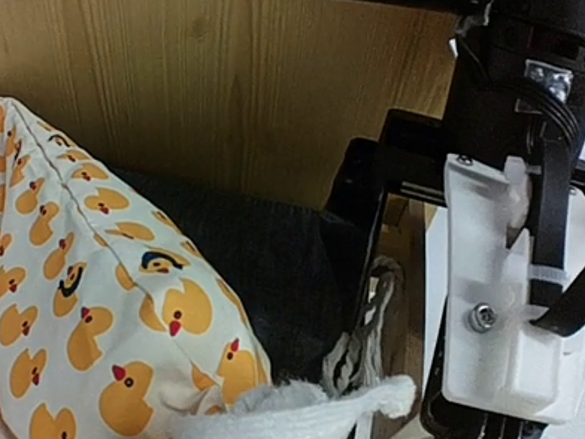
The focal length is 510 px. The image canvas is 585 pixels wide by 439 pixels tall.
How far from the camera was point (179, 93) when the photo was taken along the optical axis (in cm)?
26.4

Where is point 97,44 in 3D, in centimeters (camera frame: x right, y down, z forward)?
(-10.3, -9.4, 24.8)

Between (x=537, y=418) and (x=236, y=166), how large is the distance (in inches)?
8.82

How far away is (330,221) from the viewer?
0.190 m

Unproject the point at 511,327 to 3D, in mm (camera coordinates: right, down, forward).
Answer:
(54, 27, 116)

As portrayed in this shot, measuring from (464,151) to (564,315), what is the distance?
7.6cm

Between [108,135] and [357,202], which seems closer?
[357,202]

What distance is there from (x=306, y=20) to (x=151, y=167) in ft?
0.465

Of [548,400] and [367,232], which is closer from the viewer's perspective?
[548,400]

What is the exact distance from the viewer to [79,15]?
0.236 m

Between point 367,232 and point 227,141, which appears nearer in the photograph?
point 367,232

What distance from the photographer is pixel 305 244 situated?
0.939ft

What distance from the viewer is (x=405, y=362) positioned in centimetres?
22.0

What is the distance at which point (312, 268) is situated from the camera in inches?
10.90

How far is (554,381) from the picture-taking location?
0.108 meters

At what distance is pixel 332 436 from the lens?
76 mm

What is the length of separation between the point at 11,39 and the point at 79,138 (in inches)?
3.07
